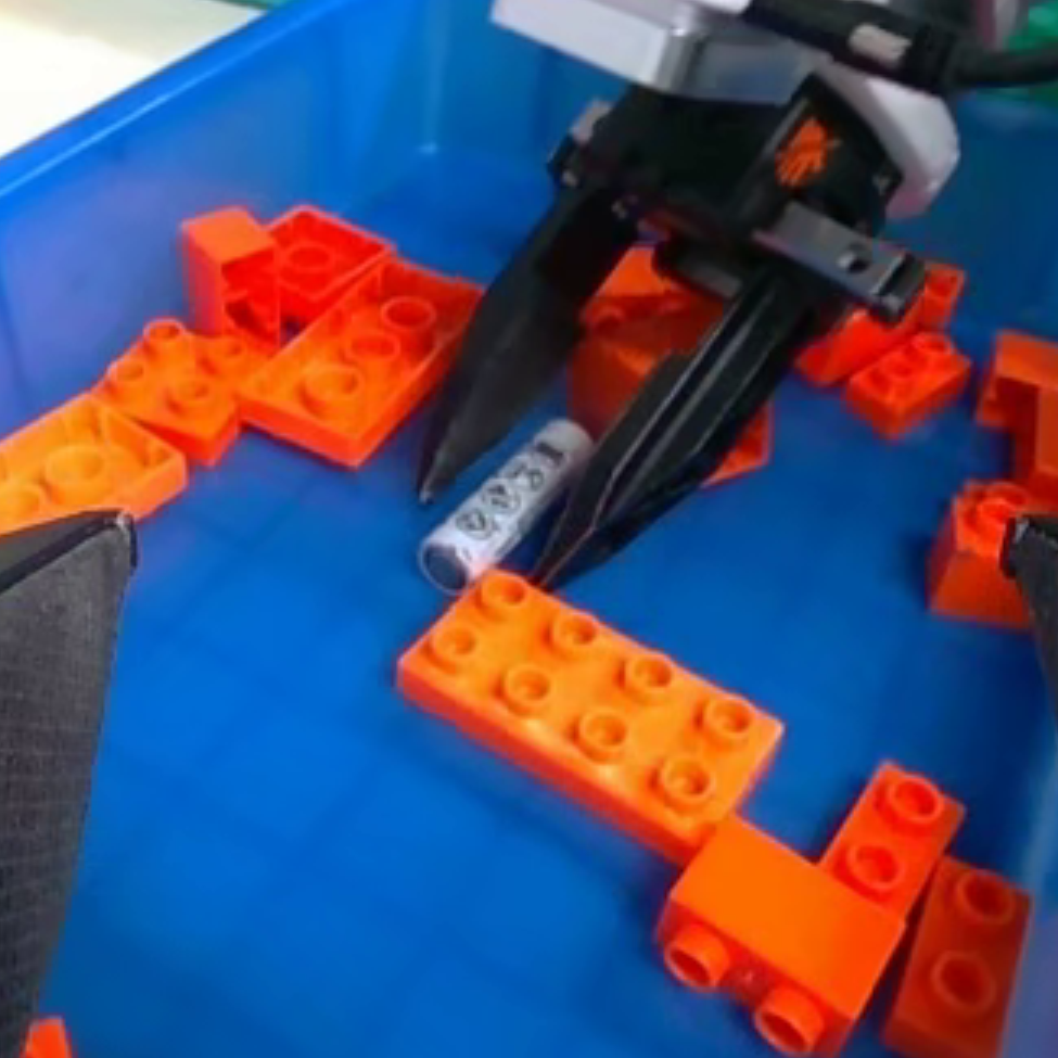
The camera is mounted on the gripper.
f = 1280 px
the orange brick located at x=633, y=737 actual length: 0.06 m
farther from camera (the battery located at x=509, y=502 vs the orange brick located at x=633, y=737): the battery
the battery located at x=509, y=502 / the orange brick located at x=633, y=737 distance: 0.06 m
